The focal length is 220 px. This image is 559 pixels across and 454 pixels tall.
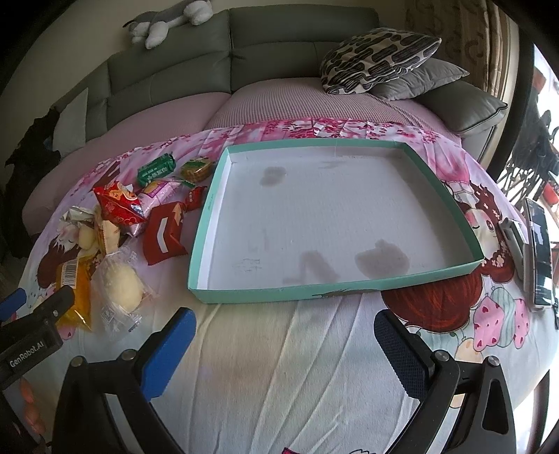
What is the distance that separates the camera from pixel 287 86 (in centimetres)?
58.7

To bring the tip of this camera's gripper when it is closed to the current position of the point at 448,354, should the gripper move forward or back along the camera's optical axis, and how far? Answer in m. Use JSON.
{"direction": "back", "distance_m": 0.070}

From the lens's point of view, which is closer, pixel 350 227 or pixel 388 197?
pixel 350 227

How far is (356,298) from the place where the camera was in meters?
0.18

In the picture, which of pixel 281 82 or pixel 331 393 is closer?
pixel 331 393

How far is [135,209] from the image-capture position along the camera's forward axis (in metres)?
0.21

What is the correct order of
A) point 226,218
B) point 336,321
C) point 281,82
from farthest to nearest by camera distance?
1. point 281,82
2. point 226,218
3. point 336,321

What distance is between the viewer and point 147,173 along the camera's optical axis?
30.4 centimetres

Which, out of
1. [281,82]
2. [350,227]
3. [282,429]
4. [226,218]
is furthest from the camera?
[281,82]

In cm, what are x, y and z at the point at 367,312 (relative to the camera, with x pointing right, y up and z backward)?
(7.2, -5.7, -17.0)

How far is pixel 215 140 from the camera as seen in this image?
1.246 ft

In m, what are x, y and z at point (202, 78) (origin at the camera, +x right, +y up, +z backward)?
(-0.387, 0.810, -0.740)

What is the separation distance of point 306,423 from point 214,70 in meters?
1.21

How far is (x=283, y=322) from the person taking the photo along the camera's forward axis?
0.563ft

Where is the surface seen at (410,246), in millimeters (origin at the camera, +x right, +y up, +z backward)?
(137, 0, -203)

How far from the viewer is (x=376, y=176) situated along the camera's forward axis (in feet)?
0.90

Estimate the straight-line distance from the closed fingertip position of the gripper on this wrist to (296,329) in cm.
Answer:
5.0

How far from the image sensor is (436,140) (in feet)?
1.18

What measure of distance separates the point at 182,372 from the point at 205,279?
0.09 m

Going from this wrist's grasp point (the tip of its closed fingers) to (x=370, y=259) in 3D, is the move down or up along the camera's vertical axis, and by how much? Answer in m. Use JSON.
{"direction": "up", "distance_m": 0.024}

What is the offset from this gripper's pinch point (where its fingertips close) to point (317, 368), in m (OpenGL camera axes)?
(0.025, -0.058, -0.017)

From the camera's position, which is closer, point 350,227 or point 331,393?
point 331,393

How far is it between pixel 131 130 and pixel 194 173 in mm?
628

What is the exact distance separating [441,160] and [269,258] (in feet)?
1.24

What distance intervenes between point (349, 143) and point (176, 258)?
0.957 ft

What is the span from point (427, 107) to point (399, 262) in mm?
690

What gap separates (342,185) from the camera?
26.5cm
